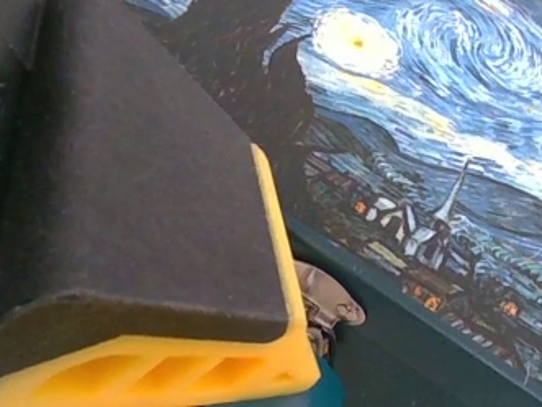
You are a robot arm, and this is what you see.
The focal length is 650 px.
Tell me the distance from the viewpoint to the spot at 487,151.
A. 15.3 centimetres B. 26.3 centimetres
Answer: A.
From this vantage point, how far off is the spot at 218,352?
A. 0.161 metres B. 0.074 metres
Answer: B.
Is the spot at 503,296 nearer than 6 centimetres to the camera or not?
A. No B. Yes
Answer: A.
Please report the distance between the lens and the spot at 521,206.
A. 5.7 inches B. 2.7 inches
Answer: A.
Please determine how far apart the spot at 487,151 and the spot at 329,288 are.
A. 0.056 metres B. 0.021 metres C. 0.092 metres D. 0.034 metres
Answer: A.
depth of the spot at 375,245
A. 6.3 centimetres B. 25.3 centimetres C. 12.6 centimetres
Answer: C.
